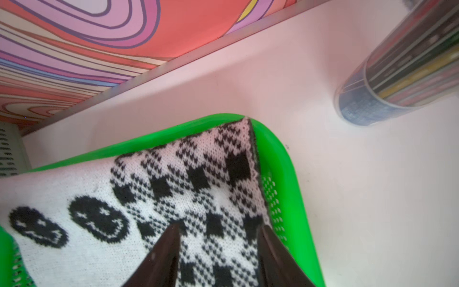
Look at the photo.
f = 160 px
depth at the basket @ 287,213 (centimetres) ... 13
gap fingertips the houndstooth cloth @ 86,215 (centimetres) ... 16
TCP lateral offset to the basket @ 287,213 (centimetres; positive means right) ... 5
